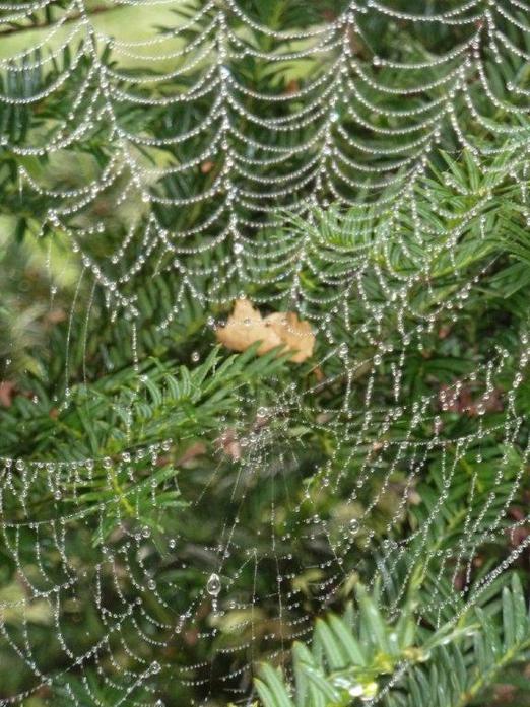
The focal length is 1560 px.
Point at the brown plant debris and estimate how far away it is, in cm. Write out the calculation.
Pixel: (266, 332)
Opposite edges: (218, 327), (314, 340)
Size in the image = √((314 − 218)² + (340 − 327)²) = 97 px
Real size ≈ 4.2 cm
Distance from the camera = focal length × real size ÷ size in the image = 1560 × 4.2 ÷ 97 = 67.5 cm
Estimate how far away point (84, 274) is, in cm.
69.4
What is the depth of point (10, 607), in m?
0.69
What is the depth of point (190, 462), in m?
0.69
